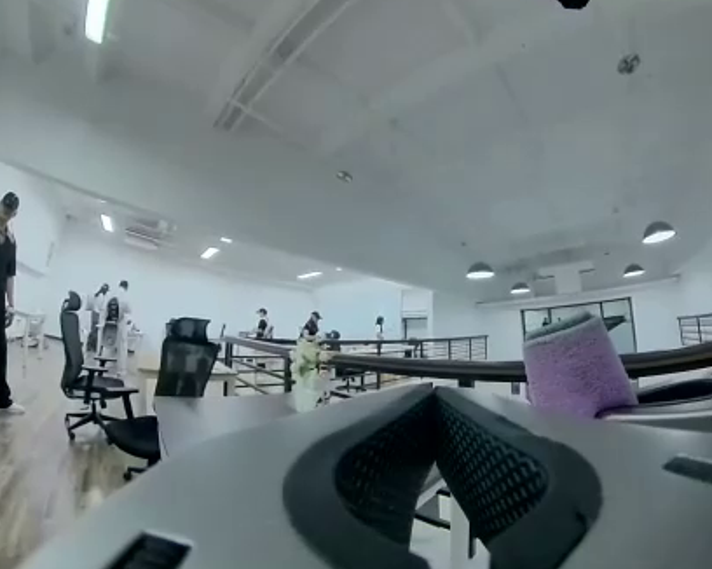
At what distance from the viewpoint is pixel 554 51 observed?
1.458m

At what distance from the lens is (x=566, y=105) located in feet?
6.603

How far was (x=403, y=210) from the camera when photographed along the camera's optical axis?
5.096 meters

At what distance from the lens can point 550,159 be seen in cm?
296.3

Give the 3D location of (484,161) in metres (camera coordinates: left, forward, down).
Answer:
(-1.863, 3.367, -1.873)

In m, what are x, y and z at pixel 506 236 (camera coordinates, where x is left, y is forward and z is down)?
(-3.609, 5.578, -1.138)

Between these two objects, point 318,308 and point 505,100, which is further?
point 318,308

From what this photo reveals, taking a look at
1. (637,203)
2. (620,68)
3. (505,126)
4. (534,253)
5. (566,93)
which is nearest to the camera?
(620,68)

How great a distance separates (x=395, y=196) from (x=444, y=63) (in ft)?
9.283

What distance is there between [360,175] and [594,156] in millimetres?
3836

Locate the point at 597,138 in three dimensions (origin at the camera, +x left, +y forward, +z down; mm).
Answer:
(-3230, 2281, -2022)

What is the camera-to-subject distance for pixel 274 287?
693.6 cm

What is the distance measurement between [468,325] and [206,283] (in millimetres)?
6639

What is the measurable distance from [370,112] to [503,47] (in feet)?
5.480

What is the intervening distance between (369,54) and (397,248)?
11.332 ft

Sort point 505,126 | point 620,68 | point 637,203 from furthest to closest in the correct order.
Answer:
point 637,203 → point 505,126 → point 620,68

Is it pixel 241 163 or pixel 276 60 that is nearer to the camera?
pixel 276 60

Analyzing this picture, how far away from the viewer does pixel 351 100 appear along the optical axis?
2.664 metres

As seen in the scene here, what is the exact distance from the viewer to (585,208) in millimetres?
3801

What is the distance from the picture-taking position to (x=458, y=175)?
3824 millimetres

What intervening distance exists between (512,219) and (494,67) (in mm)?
3651

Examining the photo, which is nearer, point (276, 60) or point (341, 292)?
point (276, 60)

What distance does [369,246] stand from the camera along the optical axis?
462.6cm
